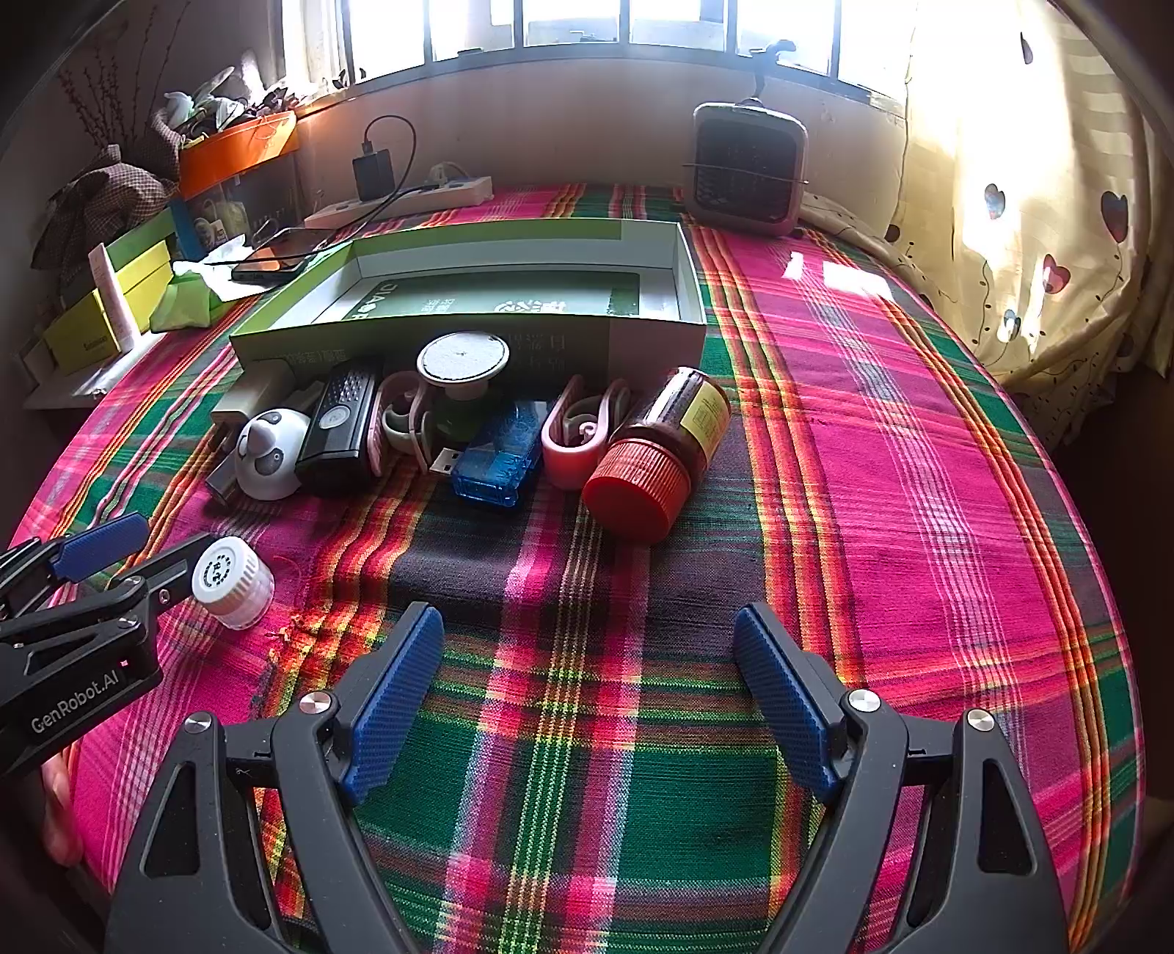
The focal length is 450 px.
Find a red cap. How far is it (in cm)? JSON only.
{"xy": [637, 488], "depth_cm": 11.9}
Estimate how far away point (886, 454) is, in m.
0.165
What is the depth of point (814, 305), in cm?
26.3
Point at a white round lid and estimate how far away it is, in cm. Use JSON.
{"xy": [458, 362], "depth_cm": 15.4}
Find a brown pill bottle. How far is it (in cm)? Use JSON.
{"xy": [658, 455], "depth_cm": 12.5}
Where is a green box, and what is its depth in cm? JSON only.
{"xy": [601, 299], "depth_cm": 24.8}
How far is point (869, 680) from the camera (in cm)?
10.5
